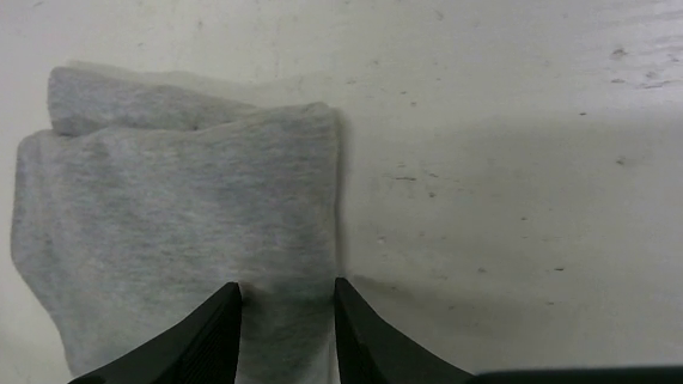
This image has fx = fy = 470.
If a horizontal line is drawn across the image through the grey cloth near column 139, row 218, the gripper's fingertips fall below it.
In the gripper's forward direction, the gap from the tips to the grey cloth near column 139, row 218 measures 40 millimetres.
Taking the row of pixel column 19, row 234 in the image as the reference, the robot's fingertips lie below it.
